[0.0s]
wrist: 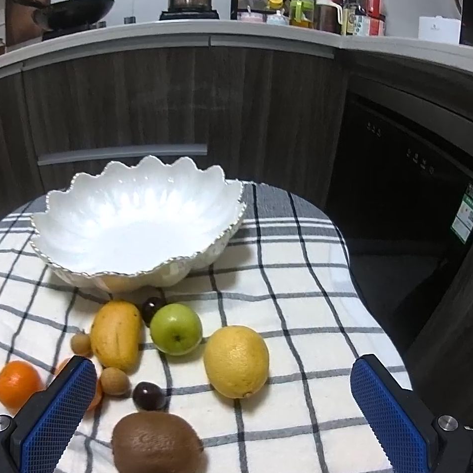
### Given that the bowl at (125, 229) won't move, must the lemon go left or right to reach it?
left

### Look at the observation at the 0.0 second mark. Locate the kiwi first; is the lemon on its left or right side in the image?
right

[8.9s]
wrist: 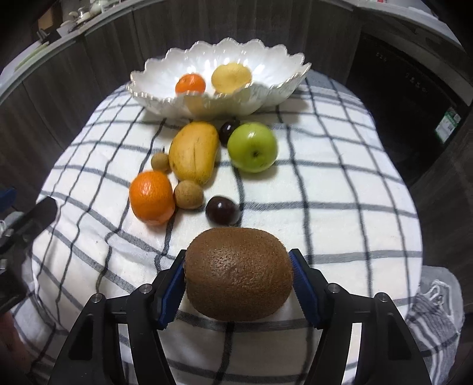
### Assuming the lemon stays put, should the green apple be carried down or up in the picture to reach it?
up

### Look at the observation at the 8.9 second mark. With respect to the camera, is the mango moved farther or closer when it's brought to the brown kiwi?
closer

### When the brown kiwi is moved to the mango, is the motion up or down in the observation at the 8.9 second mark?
up

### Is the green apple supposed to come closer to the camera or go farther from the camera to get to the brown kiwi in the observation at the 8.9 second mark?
closer

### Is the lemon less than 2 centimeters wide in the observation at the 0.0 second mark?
nope

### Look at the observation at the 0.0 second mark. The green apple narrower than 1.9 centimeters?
nope

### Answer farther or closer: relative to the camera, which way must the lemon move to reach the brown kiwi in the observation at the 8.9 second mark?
closer

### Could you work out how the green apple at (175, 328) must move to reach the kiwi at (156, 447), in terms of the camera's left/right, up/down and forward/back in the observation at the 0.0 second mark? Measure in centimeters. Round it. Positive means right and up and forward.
+0, -6, -9

